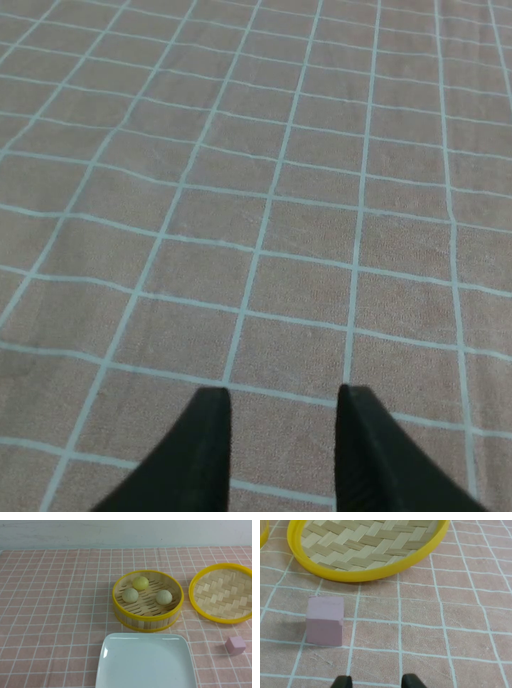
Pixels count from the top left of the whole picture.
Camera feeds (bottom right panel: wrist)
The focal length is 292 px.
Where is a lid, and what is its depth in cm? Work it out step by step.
Location: (371, 535)
Endpoints: (287, 540), (441, 540)
Size in pixels = 441 - 287 = 154 px
Physical size ~ 20.4 cm
Depth = focal length * physical size / size in pixels = 292 * 20.4 / 154 = 38.7 cm
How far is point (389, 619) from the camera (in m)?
0.316
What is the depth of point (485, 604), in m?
0.346
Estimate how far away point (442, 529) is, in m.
0.347
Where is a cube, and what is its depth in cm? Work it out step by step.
Location: (324, 620)
Endpoints: (322, 645), (325, 596)
Size in pixels = sqrt((325 - 322)**2 + (645 - 596)**2) = 49 px
Physical size ~ 4.7 cm
Depth = focal length * physical size / size in pixels = 292 * 4.7 / 49 = 28.0 cm
